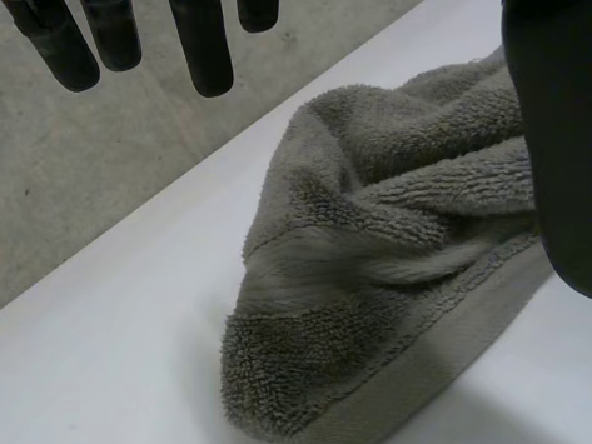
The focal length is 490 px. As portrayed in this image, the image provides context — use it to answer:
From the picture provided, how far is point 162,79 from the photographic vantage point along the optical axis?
0.646 m

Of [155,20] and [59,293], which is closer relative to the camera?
[59,293]

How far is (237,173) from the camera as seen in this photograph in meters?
0.544

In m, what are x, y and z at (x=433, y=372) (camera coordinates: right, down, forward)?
(0.051, 0.055, 0.186)

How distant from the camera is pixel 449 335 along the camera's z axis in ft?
0.627

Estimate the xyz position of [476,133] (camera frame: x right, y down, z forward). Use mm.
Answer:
(85, -42, 235)

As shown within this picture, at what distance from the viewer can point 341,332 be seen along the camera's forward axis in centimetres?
19.8

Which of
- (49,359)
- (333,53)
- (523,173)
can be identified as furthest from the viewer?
(333,53)

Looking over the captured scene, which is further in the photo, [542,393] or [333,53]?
[333,53]

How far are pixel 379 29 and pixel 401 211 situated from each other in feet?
2.172

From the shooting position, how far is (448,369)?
0.610 ft

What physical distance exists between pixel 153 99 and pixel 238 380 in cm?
53.9

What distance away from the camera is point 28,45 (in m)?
0.565

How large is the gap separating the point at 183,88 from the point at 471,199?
0.540m

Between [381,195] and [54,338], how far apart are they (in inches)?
13.45

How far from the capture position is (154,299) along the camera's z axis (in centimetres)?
37.9

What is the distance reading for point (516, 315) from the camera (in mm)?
195

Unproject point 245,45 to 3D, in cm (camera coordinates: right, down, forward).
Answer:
(-7.2, -25.3, 69.2)

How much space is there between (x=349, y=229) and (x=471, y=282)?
5.2 centimetres

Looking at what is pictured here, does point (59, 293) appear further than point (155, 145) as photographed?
No

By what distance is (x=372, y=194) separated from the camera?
0.220 metres

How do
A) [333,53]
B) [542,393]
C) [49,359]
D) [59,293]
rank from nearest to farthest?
[542,393] → [49,359] → [59,293] → [333,53]

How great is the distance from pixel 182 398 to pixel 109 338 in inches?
5.17
